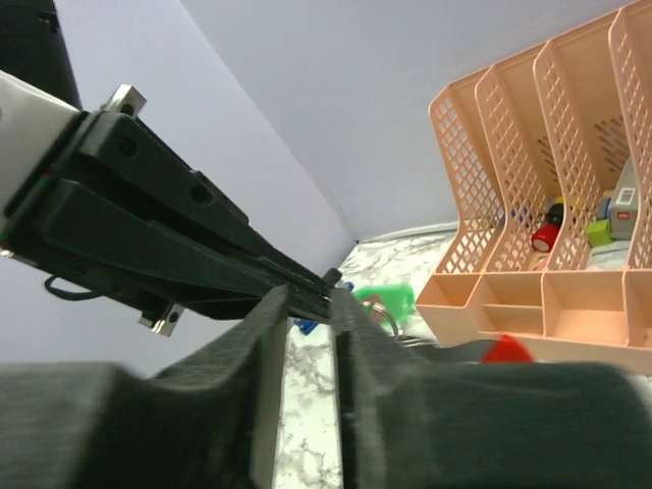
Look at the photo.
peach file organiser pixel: (530, 204)
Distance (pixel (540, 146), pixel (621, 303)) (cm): 29.5
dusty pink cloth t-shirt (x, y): Not in this picture
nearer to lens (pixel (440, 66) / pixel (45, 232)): pixel (45, 232)
